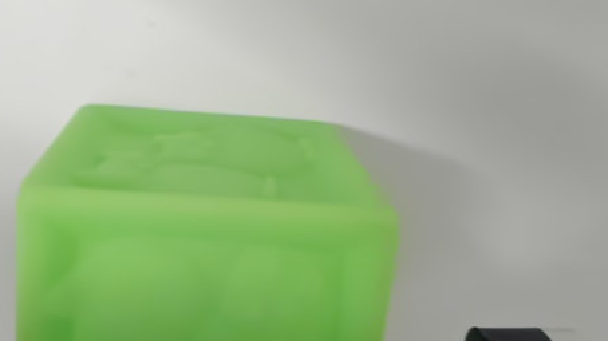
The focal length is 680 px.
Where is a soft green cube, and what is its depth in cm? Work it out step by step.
Pixel: (206, 254)
Endpoints: (19, 294), (389, 294)
Size in the image = 389 - 19 = 370 px
Actual size ≈ 5.4 cm
Depth = focal length * actual size / size in the image = 680 * 5.4 / 370 = 9.9 cm
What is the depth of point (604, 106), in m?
0.143
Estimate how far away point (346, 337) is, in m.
0.101
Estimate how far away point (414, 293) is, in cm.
15.5
